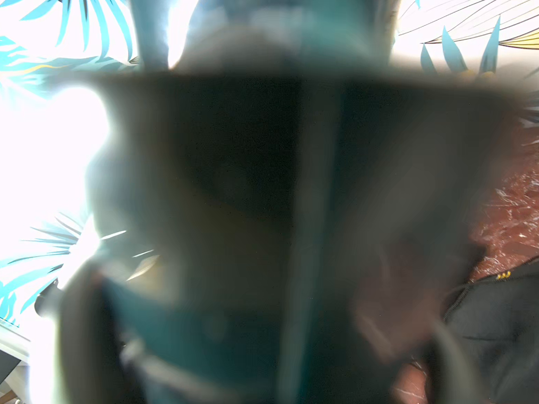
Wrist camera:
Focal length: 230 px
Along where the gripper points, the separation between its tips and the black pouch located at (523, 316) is 11.4 cm.
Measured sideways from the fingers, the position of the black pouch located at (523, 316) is 27.9 cm to the right.
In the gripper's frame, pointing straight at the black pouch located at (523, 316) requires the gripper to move down.
